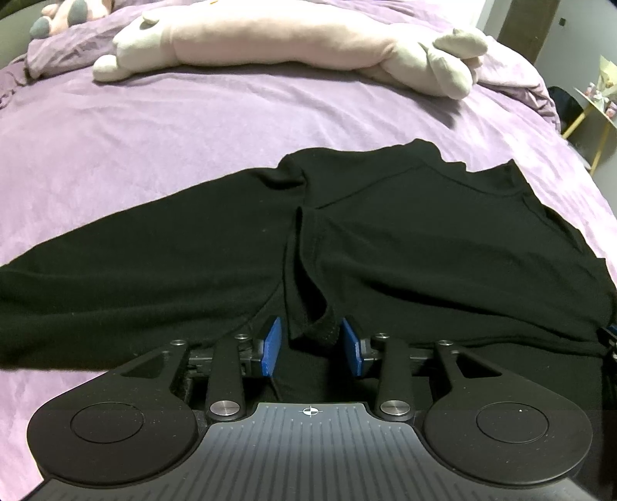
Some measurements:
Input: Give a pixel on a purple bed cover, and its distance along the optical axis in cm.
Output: x=154, y=135, 25.5 cm
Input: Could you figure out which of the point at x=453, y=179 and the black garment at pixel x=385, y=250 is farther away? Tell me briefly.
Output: That would be the point at x=453, y=179.
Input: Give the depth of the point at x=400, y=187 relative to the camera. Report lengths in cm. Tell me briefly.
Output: I'd estimate 23.4 cm.
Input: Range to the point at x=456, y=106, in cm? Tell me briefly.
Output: It's roughly 41.2 cm from the lens.
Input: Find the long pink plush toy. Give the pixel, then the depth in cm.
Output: x=270, y=38, 33.2 cm
